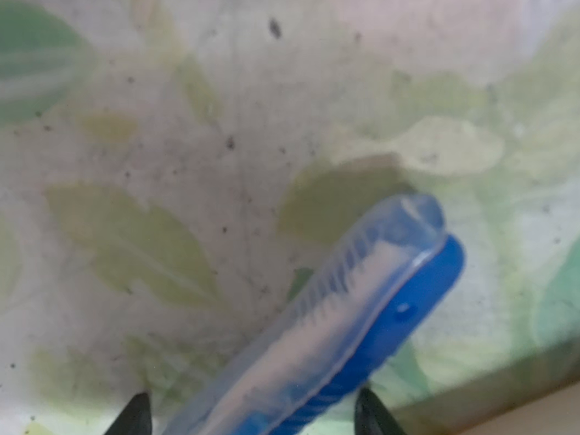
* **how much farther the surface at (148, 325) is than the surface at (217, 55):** 2.5 centimeters
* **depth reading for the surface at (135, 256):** 7.3 centimeters
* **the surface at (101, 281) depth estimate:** 7.5 centimeters
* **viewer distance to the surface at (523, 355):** 9.0 centimeters
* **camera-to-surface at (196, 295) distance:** 7.8 centimeters
